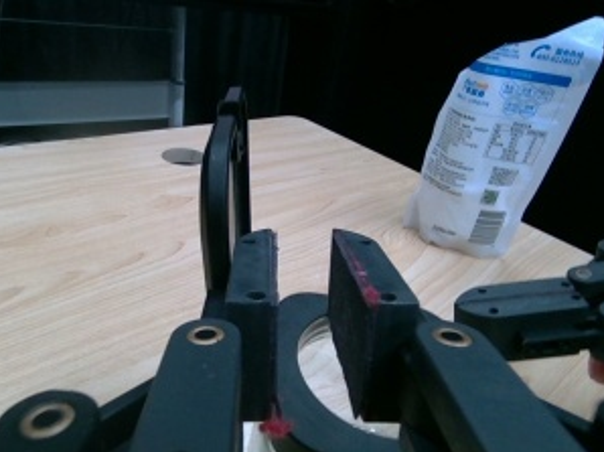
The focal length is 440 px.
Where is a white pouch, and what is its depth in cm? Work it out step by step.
Pixel: (517, 96)
Edges: (441, 246), (545, 37)
Size in pixels = sqrt((545 - 441)^2 + (246 - 37)^2) = 233 px
Real size: about 17.4 cm
Distance = focal length * real size / size in pixels = 440 * 17.4 / 233 = 32.9 cm
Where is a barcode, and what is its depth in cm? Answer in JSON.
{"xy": [491, 217], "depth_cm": 36.9}
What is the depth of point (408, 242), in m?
0.397
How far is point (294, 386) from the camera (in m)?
0.142
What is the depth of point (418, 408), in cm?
7.1
